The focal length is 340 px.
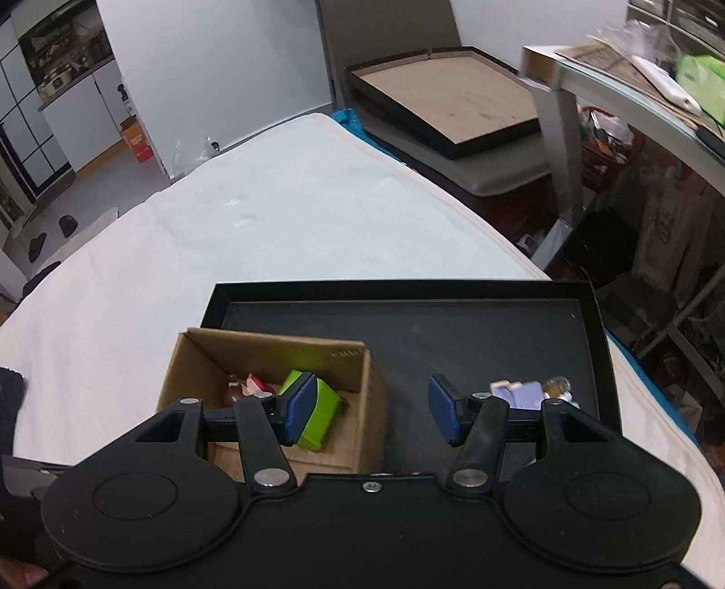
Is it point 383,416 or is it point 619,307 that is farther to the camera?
point 619,307

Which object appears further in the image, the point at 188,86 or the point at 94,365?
the point at 188,86

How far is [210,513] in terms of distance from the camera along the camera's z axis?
4.3cm

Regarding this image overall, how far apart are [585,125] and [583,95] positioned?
190 mm

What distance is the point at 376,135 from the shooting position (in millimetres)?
567

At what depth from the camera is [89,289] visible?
0.40 metres

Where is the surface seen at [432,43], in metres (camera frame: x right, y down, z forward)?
(0.147, -0.622, 0.642)

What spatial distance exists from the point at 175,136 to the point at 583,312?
1.48 meters

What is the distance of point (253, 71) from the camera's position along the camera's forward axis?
3.662 feet

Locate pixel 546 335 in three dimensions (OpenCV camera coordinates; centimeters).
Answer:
(16.5, 3.5, 29.0)

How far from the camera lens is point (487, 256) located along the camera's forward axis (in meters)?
0.35

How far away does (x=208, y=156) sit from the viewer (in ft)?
3.88

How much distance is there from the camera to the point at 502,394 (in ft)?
0.76

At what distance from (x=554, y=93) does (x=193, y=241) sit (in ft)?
1.55

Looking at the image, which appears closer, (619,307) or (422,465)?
(422,465)

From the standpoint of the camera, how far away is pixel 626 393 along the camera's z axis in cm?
24.0

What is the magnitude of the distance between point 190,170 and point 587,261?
1.38m

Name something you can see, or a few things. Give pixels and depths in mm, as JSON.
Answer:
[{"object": "tray", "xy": [453, 290], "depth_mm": 308}, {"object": "purple toy", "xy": [520, 392], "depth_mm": 230}, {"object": "white-covered table", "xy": [271, 217], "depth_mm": 427}]
